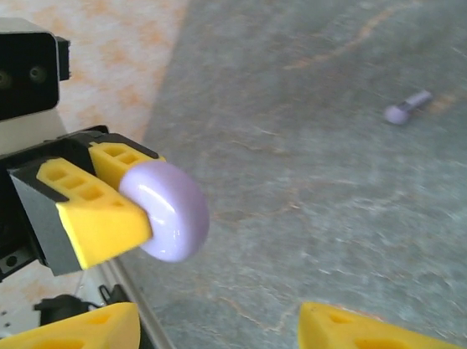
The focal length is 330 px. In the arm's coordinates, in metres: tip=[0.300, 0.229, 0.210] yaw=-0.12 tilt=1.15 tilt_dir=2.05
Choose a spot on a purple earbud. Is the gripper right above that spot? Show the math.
Purple earbud: at (396, 115)
Where the gripper would land: (460, 323)
Offset right in the picture ~ 0.000 m
Offset up in the picture ~ 0.152 m
Picture right, in the arm's axes = (cos(yaw), sin(yaw)) = (cos(-0.12), sin(-0.12)) = (0.993, -0.120)
Picture up, in the arm's axes = (-sin(yaw), cos(yaw)) = (0.120, 0.993)
Move = offset right * picture right + offset up * picture up = 0.000 * (0.993, -0.120) + 0.152 * (0.120, 0.993) = (0.018, 0.151) m
New position = tip + move = (0.300, 0.229) + (0.018, 0.151) = (0.318, 0.380) m
Distance to move = sqrt(0.018**2 + 0.151**2) = 0.152 m
Lined up (within 0.02 m)? 0.152 >= 0.02, so no
